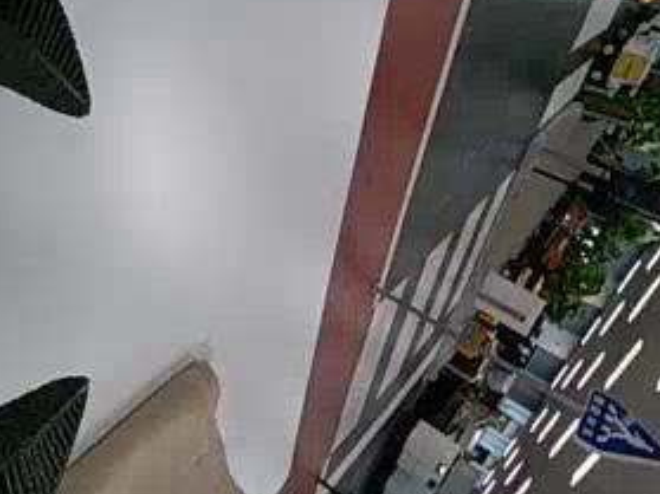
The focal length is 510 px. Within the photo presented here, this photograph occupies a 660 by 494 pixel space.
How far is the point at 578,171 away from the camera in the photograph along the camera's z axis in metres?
7.761

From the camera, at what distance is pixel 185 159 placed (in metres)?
0.355

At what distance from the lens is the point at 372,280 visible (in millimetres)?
3638

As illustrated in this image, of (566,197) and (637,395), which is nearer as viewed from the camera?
(637,395)

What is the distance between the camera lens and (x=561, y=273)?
356.14 inches

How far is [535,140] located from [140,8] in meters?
6.123

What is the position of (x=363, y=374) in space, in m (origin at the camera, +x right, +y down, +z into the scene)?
(0.285, 1.137, 4.593)

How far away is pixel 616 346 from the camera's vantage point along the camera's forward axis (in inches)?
317.76

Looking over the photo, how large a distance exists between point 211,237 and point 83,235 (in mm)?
128

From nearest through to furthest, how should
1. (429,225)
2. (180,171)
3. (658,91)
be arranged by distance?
(180,171)
(429,225)
(658,91)

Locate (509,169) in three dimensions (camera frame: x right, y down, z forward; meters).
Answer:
(1.922, -0.842, 5.658)

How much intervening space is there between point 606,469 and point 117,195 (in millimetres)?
6564

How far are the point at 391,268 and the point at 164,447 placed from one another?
342.2 centimetres

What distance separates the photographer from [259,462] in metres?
0.827

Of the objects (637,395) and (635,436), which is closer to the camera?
(635,436)

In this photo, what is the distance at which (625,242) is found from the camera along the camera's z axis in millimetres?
9184

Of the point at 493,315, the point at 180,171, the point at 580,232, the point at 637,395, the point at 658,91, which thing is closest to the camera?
the point at 180,171

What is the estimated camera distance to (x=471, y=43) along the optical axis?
3102 millimetres

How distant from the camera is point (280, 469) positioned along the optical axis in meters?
0.958

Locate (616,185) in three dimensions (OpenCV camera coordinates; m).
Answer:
(3.608, -0.780, 6.724)

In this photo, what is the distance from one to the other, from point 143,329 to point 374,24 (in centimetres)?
34.6

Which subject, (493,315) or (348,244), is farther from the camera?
(493,315)

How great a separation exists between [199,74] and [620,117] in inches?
340.88
